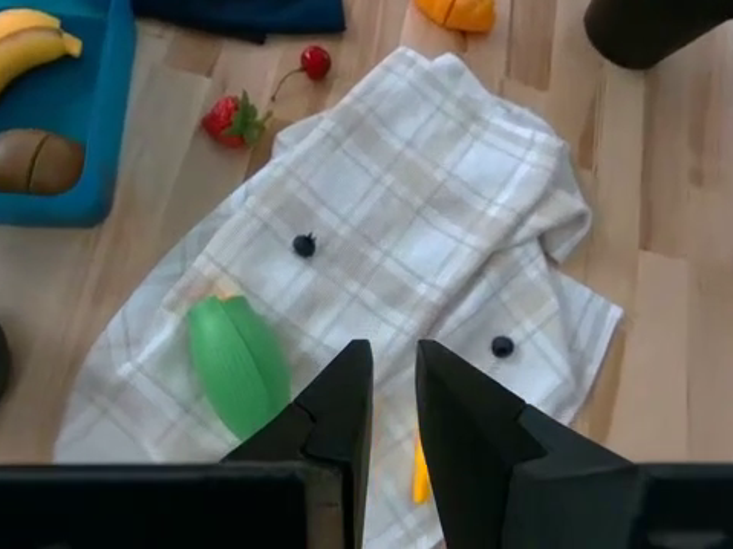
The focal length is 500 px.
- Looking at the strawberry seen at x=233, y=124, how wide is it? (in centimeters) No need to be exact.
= 4
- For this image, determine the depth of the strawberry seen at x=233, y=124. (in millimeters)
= 337
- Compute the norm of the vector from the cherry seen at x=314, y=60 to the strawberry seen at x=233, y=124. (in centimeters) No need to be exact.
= 9
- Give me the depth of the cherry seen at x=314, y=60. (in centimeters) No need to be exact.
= 37
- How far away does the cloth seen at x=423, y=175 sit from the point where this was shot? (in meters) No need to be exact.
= 0.36
